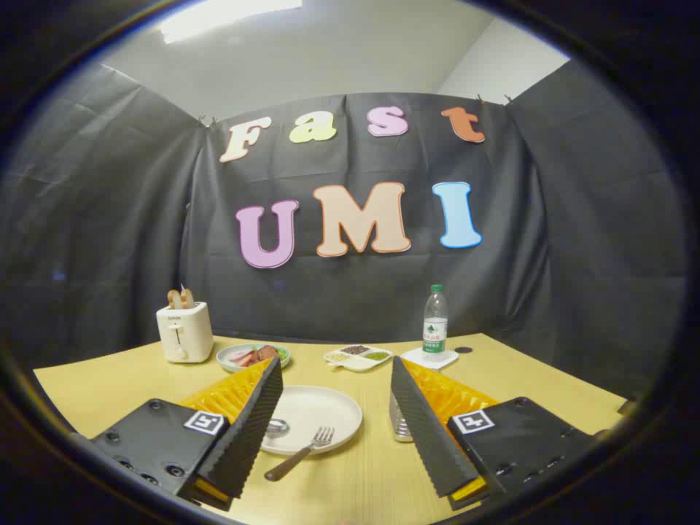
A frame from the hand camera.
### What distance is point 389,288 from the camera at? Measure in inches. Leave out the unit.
34.4

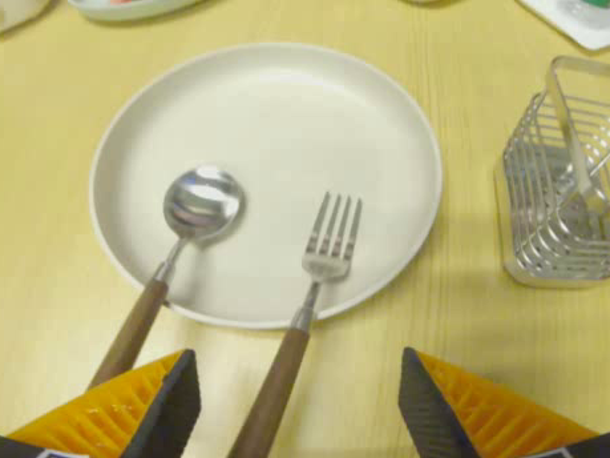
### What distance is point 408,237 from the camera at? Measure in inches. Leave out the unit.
8.7

